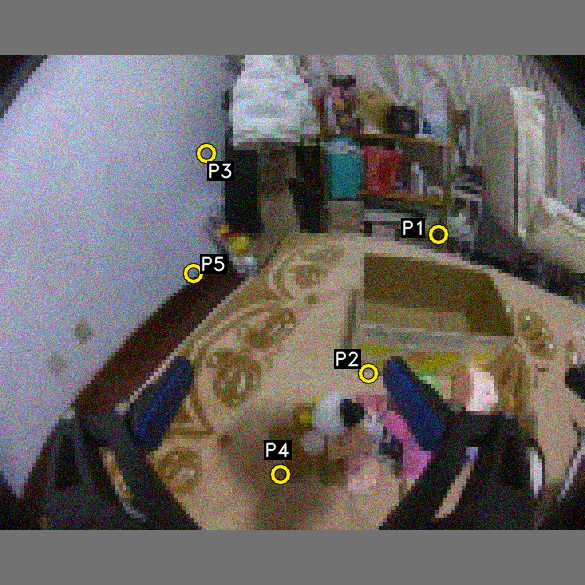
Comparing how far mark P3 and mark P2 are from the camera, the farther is mark P3.
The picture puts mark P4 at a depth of 20.6 cm.
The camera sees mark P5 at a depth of 122.7 cm.
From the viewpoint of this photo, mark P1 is 104.1 cm away.
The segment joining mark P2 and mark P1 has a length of 112.4 cm.
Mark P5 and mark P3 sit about 70.1 cm from each other.
